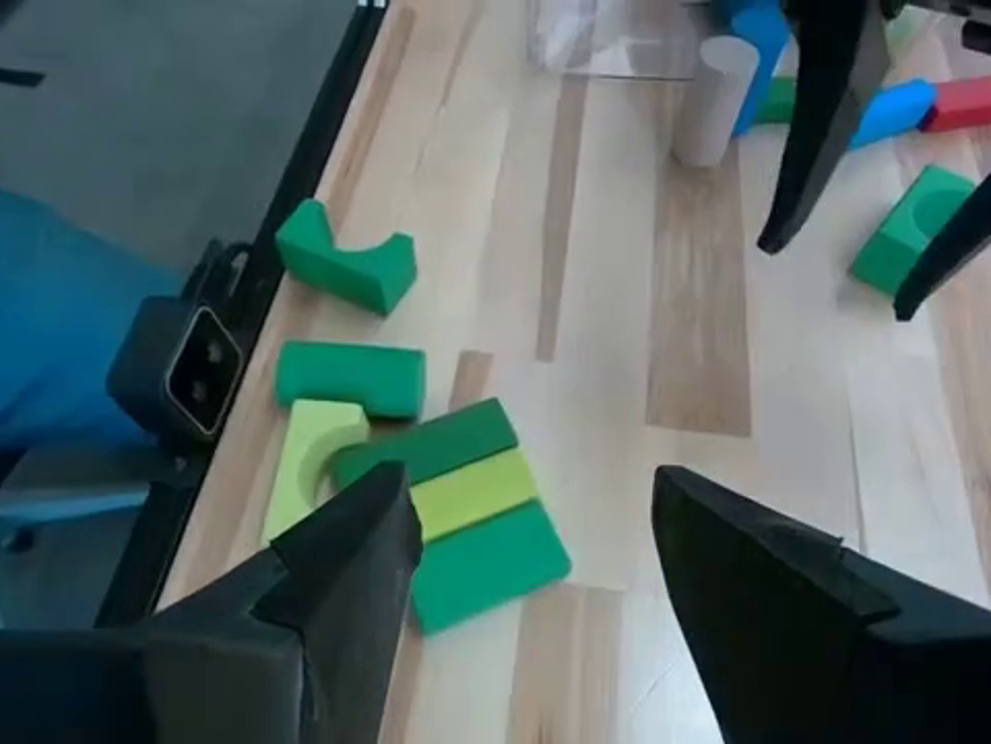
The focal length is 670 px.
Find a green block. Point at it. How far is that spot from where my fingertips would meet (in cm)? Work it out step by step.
Where the fingertips would meet: at (537, 490), depth ≈ 10.9 cm
Green block: at (932, 199), depth ≈ 32.2 cm
Ahead = object depth − fingertip depth = 32.2 − 10.9 = 21.3 cm
Right of the fingertips ≈ 21.3 cm
Down from the fingertips ≈ -10.5 cm
Total distance = √(ahead² + right² + down²) = √(21.3² + 21.3² + (-10.5)²) = 31.9 cm
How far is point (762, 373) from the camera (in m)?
0.31
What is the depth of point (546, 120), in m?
0.40
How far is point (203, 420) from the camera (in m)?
0.28
